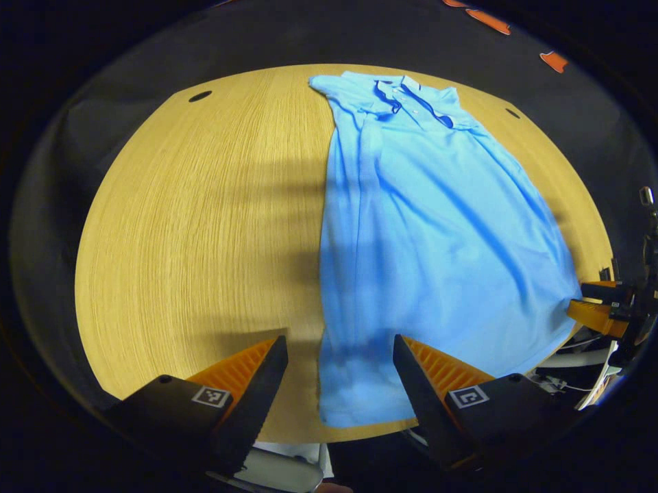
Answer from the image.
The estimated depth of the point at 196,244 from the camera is 16.9 centimetres.
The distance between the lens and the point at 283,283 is 16.0 centimetres.
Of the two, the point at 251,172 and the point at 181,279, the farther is the point at 251,172.
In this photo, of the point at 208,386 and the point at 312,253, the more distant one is the point at 312,253.
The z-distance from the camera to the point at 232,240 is 17.1 centimetres.
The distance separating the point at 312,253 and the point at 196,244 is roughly 10.5 centimetres.
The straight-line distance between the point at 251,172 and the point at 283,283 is 13.1 centimetres.
